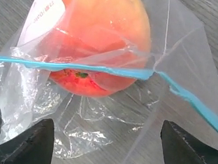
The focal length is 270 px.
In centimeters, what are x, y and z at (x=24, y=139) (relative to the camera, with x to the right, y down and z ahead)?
(-3.4, 2.3, 11.0)

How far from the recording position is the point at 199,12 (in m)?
0.206

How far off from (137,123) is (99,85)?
0.197 ft

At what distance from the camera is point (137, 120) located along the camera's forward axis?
21.2 cm

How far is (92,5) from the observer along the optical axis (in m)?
0.158

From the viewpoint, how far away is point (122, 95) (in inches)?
8.56

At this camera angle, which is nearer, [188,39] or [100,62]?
[100,62]

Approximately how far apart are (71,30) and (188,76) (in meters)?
0.095

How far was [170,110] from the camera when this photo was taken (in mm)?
205

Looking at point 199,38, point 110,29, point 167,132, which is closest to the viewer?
point 167,132

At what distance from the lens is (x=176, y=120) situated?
0.665ft

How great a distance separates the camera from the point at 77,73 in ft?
0.542

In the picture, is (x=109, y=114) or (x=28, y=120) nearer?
(x=28, y=120)

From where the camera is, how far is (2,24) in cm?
26.1

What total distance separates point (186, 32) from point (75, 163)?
0.446 feet

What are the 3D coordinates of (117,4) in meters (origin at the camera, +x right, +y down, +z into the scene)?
(0.005, -0.045, 0.161)

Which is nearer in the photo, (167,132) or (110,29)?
(167,132)

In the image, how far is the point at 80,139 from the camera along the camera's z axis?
0.737 feet

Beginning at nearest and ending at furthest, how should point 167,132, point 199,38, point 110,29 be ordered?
point 167,132
point 110,29
point 199,38

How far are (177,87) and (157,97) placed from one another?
1.8 cm

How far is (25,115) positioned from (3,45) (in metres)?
0.129

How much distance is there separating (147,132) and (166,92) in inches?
1.35

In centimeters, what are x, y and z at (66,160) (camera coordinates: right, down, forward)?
(-3.6, 6.6, 22.7)
